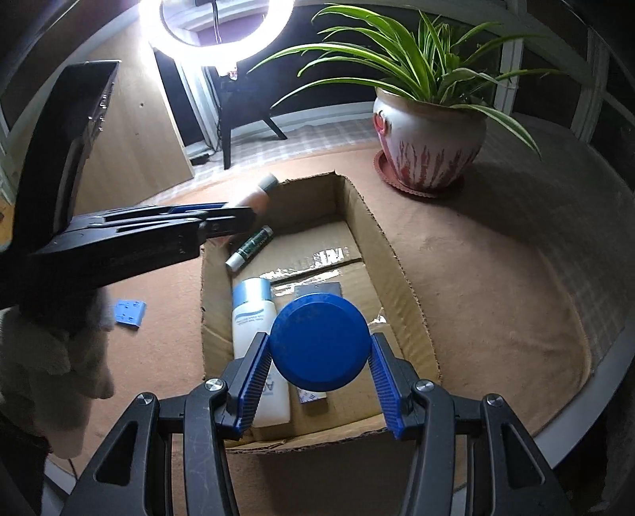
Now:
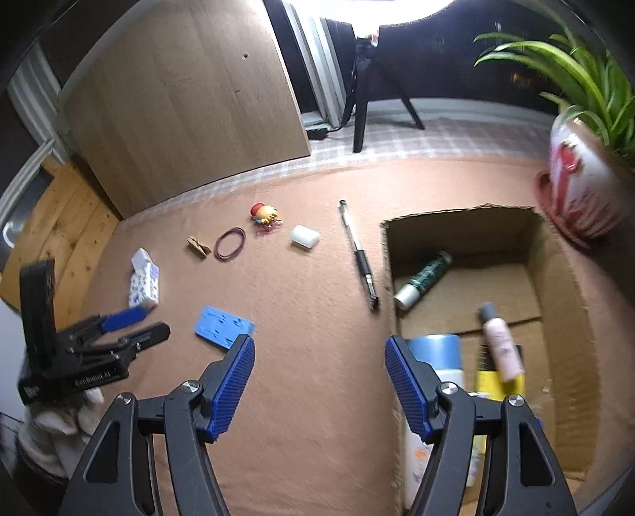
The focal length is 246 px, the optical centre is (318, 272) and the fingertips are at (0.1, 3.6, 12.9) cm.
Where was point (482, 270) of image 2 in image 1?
[303, 232]
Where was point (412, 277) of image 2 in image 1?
[240, 247]
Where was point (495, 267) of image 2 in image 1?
[315, 228]
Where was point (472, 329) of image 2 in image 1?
[290, 276]
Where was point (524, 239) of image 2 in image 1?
[340, 201]
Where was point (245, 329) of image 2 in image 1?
[140, 308]
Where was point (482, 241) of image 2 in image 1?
[299, 210]
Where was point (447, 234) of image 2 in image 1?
[268, 211]
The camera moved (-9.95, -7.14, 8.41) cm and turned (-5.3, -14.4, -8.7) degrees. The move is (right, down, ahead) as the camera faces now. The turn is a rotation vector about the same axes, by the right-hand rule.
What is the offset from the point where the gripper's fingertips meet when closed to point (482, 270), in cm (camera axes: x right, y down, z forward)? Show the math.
In image 1: (303, 232)
Lens distortion: too large to triangulate
Depth ≈ 20.6 cm
Right of the camera ≈ 16.3 cm
Down from the camera ≈ -0.2 cm
Offset = (right, down, depth) - fingertips = (16.3, -0.2, 20.6) - (0.1, 3.6, 12.9) = (16.2, -3.8, 7.7) cm
Between the fingers? no
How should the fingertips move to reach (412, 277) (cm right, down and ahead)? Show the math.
In image 1: (240, 247)
Lens distortion: too large to triangulate
Depth ≈ 22.4 cm
Right of the camera ≈ 9.0 cm
Down from the camera ≈ 0.5 cm
Offset = (right, down, depth) - fingertips = (9.0, 0.5, 22.4) - (0.1, 3.6, 12.9) = (8.9, -3.1, 9.5) cm
Between the fingers? no
